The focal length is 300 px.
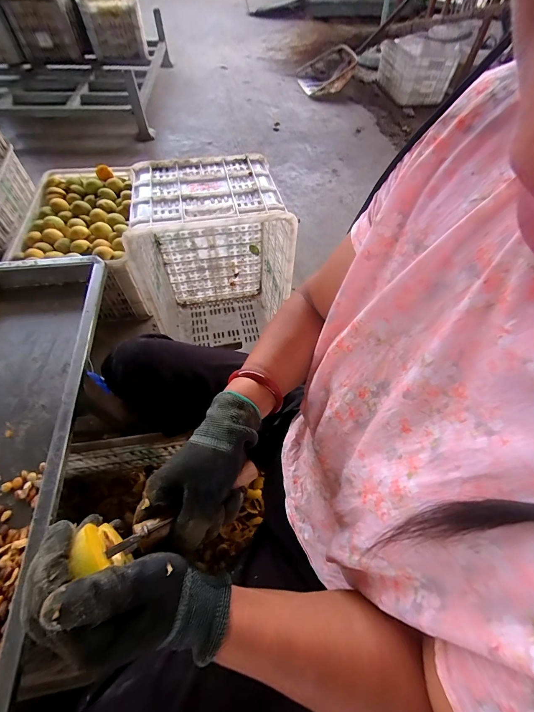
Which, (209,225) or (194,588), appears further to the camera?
(209,225)

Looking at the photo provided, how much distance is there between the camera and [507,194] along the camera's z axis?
170 millimetres

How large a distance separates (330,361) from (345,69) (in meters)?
2.73

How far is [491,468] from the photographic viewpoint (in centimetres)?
16.8

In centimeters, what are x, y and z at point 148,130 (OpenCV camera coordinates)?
(-64.0, -122.2, 163.7)

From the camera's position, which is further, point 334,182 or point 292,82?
point 292,82

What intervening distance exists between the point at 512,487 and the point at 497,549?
0.03 m

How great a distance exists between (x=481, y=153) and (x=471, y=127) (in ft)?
0.07

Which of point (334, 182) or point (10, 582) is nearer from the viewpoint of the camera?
point (10, 582)

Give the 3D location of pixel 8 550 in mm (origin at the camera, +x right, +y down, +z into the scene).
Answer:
(-337, 254, 398)

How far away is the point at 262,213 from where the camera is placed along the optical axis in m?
0.61

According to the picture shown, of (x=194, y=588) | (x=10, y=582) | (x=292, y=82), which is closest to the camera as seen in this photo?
(x=194, y=588)

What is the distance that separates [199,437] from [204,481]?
1.53 inches

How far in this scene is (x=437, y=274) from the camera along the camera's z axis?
0.21m

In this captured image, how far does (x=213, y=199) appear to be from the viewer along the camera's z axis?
658 mm

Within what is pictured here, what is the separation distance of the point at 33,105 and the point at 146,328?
4.685ft

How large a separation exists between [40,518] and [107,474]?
0.39 metres

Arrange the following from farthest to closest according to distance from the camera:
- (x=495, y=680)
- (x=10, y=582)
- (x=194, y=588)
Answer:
(x=10, y=582)
(x=194, y=588)
(x=495, y=680)

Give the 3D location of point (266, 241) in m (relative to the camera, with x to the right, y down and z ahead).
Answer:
(0.000, -0.335, 0.890)

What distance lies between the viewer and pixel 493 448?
0.555 ft

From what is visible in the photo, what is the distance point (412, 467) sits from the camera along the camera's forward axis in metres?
0.22

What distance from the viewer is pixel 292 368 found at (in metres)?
0.36

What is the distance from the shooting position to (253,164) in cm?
73.1
